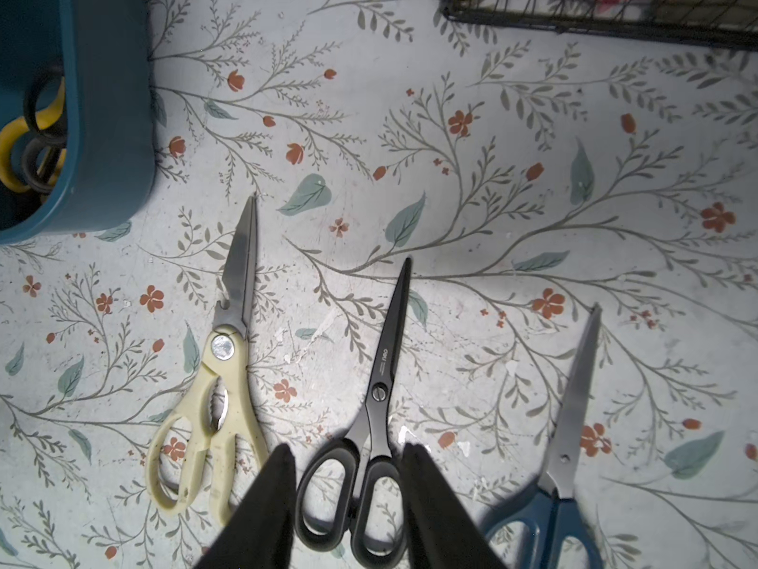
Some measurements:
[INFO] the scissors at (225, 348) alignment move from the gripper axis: Left by 7.8 cm, then down by 3.5 cm
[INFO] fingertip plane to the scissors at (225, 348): 9.3 cm
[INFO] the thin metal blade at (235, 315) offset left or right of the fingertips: Left by 7.4 cm
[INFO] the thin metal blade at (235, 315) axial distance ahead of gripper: 10.5 cm
